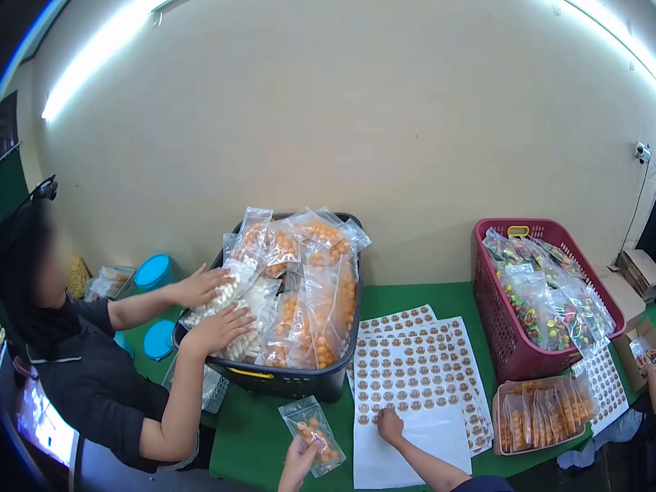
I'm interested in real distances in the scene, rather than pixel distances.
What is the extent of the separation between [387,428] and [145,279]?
1.105m

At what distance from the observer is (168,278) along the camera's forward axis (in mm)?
974

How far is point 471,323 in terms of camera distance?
2.611 feet

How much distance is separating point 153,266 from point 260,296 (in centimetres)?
73.3

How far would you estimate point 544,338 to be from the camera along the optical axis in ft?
1.249

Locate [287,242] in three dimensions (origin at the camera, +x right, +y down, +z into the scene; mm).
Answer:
(-115, -10, 712)

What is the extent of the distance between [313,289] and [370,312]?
44.6cm

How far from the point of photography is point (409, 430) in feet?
1.754

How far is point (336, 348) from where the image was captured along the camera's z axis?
0.475 metres

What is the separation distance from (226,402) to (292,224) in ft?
1.997

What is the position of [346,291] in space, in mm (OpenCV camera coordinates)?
(43, 107, 585)

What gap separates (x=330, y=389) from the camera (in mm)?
570

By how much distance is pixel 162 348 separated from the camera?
30.85 inches

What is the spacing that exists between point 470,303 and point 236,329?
2.825ft

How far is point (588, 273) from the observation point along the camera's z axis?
0.488m

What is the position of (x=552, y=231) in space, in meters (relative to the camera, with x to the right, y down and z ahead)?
(0.874, -0.063, 0.692)

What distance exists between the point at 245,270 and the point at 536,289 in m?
0.783

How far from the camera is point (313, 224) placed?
72.3 centimetres
